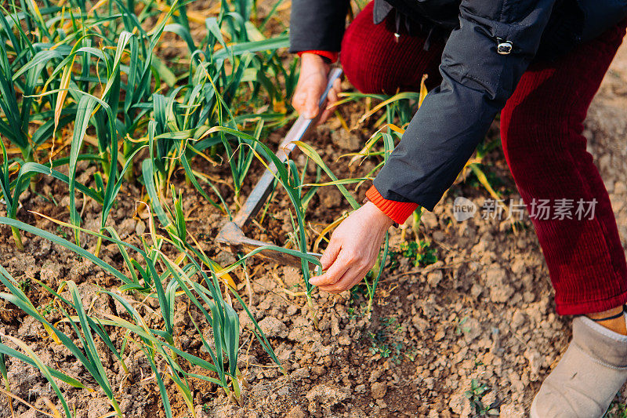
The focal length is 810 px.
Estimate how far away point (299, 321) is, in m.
1.435
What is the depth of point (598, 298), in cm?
140.1
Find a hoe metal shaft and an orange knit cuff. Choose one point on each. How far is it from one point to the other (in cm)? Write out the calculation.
Hoe metal shaft: at (266, 186), depth ≈ 146.4 cm
Orange knit cuff: at (391, 206), depth ≈ 126.0 cm
Gap across the image ≈ 21.1 cm
Depth gap = 146.4 - 126.0 = 20.4 cm
Total distance = √(gap across the image² + depth gap²) = √(21.1² + 20.4²) = 29.3 cm
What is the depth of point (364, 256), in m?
1.274
